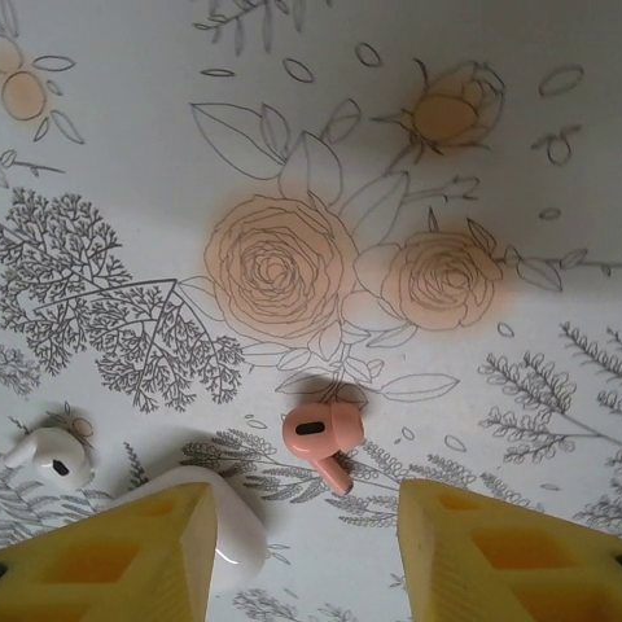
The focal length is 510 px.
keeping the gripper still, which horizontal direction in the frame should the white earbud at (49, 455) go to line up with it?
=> Right
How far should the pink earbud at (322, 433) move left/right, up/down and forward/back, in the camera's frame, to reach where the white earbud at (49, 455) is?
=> Left: 84 mm, then down: 13 mm, then forward: 23 mm
